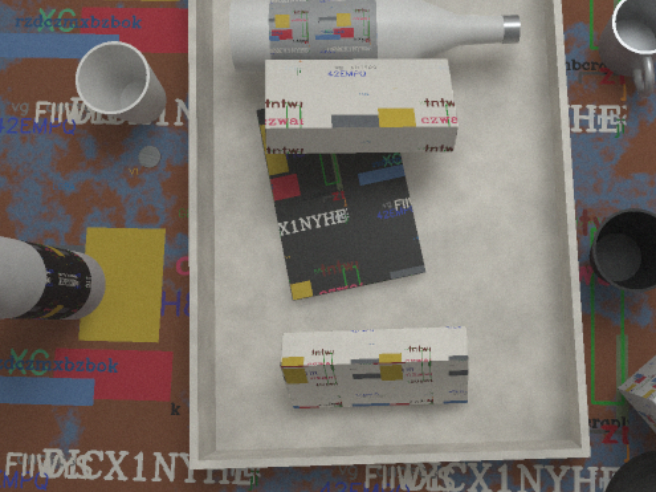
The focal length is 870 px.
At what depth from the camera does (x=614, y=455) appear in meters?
0.919

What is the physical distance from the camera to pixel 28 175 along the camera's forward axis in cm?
102.9

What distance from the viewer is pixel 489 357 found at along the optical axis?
0.942 meters

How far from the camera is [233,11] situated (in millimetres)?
891

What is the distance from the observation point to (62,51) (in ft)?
3.406

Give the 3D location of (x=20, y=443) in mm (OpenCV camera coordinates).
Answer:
(-337, 216, 1001)

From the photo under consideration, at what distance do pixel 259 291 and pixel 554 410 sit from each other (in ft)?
1.142

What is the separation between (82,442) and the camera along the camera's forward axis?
99.2cm

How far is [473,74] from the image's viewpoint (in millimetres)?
972

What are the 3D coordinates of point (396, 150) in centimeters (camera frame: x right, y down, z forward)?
(7.0, -9.7, 87.7)

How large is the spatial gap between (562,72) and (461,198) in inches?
6.94

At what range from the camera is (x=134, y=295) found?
1000 mm

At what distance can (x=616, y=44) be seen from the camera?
0.888 m

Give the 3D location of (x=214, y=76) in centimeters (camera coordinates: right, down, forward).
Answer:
(-13.1, -19.6, 101.0)
